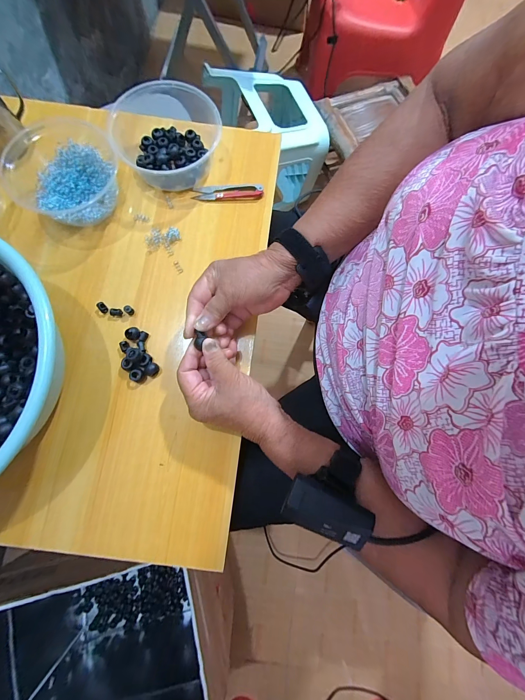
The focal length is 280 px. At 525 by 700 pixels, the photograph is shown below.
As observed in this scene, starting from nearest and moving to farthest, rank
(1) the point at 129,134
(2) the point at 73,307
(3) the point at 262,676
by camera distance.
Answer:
(2) the point at 73,307 → (1) the point at 129,134 → (3) the point at 262,676

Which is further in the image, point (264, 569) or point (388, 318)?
point (264, 569)

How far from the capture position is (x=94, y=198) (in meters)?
0.382

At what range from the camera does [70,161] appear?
38.0cm

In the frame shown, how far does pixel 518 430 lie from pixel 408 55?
3.791ft

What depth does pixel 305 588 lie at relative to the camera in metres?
0.760

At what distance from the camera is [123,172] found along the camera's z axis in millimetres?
403

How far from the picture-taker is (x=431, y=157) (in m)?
0.209

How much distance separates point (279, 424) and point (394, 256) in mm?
183

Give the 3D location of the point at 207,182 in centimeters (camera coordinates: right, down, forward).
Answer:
(-7.9, -24.0, 40.6)

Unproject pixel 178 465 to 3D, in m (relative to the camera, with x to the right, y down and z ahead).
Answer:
(-0.100, 0.138, 0.338)

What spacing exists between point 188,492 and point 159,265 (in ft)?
0.959

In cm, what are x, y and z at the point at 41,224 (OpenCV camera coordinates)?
(-30.4, -17.2, 38.8)

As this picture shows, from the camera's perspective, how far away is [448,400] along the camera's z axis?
0.171 metres

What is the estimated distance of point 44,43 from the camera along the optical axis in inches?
26.28

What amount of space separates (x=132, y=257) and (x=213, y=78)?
651mm

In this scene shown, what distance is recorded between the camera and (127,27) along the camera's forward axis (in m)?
0.956

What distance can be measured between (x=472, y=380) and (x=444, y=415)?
26 mm

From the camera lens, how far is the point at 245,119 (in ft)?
3.338

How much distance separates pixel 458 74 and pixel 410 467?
304 millimetres

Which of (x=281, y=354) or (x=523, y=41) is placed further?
(x=281, y=354)

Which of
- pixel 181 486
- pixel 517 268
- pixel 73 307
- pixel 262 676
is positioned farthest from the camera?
pixel 262 676
